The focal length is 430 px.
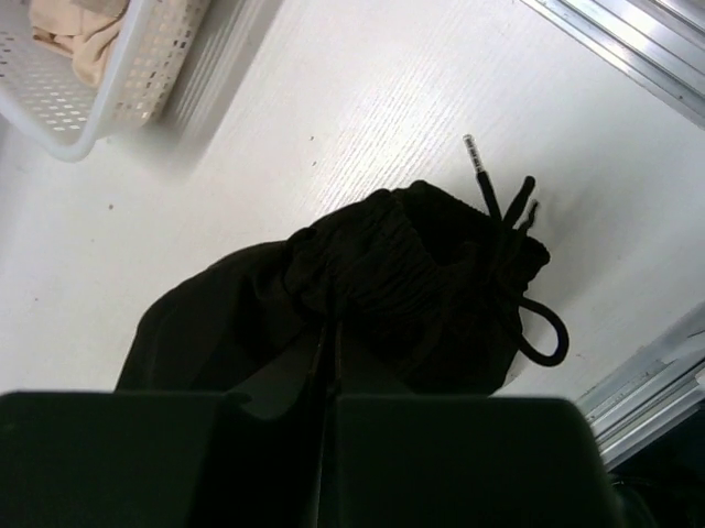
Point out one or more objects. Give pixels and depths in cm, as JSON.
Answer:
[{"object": "thin black drawstring", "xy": [485, 182], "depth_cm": 33.2}]

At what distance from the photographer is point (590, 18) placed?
29.3 cm

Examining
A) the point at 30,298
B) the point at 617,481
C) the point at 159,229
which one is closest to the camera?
the point at 617,481

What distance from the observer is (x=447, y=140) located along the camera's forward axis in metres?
0.342

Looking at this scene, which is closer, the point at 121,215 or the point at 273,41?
the point at 273,41

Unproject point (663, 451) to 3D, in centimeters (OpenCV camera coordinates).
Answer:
(23.6, 13.8, 32.4)

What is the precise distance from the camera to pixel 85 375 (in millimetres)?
575

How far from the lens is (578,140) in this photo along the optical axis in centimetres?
30.8

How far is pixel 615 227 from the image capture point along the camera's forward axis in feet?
1.021

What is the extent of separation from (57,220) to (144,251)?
0.477 feet

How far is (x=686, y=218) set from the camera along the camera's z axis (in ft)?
0.965

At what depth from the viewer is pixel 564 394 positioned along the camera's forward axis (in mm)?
348

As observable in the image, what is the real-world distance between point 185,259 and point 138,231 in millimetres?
72

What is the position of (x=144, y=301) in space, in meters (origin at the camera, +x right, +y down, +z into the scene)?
(-0.244, 0.037, 0.504)

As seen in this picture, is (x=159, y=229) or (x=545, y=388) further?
(x=159, y=229)

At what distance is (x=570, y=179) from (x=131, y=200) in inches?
17.33

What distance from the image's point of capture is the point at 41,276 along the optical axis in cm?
56.7

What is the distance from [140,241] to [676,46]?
511 mm
